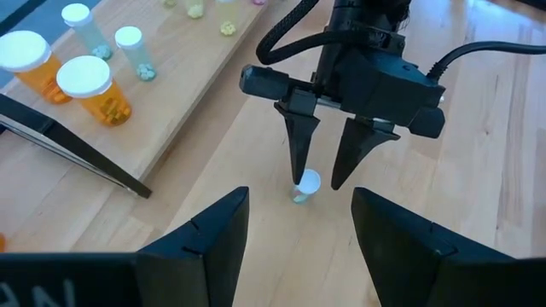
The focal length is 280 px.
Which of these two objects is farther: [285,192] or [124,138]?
[285,192]

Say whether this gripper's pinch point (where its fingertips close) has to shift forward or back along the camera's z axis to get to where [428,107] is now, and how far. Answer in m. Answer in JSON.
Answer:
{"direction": "forward", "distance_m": 0.074}

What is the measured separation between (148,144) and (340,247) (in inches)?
9.92

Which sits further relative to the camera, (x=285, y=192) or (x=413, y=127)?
(x=285, y=192)

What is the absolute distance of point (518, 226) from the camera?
0.365m

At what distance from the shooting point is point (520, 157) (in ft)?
1.340

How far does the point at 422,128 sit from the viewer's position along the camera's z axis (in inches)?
9.60

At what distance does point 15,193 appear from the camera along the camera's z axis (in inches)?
12.32

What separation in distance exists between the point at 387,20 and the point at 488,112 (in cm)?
33.8

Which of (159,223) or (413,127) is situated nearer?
(413,127)

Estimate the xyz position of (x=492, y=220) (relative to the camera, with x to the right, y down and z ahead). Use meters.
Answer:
(0.290, 0.086, 0.364)

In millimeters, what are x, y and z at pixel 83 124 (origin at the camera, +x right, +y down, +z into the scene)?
(-216, -35, 307)

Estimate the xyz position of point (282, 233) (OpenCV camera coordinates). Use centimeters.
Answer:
(0.9, 9.2, 32.9)

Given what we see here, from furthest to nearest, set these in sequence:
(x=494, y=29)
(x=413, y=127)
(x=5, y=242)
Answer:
(x=494, y=29)
(x=5, y=242)
(x=413, y=127)

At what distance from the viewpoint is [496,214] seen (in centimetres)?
36.8

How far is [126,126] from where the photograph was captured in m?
0.311

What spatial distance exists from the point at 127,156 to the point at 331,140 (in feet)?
0.835

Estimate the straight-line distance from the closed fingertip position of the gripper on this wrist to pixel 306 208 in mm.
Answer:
240

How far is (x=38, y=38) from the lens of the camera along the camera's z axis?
0.265 meters

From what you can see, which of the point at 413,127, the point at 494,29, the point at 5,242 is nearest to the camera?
the point at 413,127

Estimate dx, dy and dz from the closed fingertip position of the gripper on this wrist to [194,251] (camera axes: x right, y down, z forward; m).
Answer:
(-0.028, 0.002, -0.049)

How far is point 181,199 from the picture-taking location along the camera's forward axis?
33.1cm

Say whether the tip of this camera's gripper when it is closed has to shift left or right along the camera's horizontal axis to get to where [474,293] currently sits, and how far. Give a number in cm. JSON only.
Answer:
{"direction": "right", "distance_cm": 2.5}

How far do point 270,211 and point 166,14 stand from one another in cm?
30.5

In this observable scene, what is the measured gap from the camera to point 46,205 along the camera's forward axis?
312mm

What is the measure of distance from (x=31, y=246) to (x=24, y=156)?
0.111 metres

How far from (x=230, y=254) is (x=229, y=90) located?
343mm
